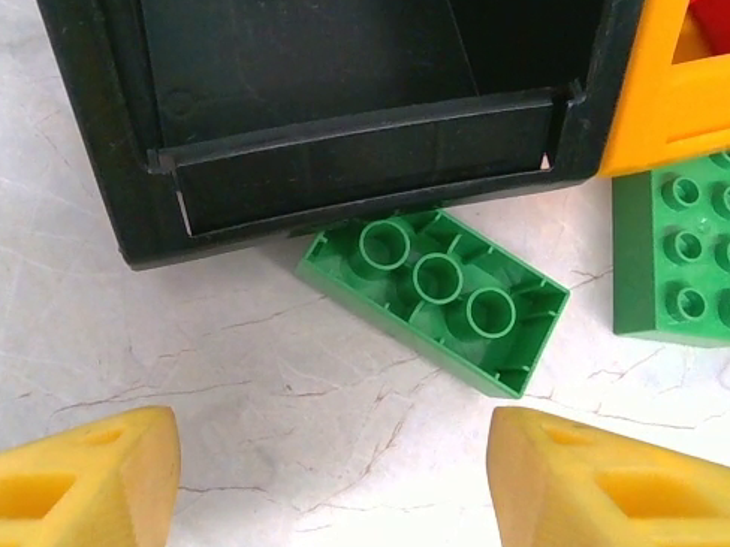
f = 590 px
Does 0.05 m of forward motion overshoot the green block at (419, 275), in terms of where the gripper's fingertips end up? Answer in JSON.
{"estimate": false}
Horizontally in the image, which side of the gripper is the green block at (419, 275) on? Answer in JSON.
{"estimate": "right"}
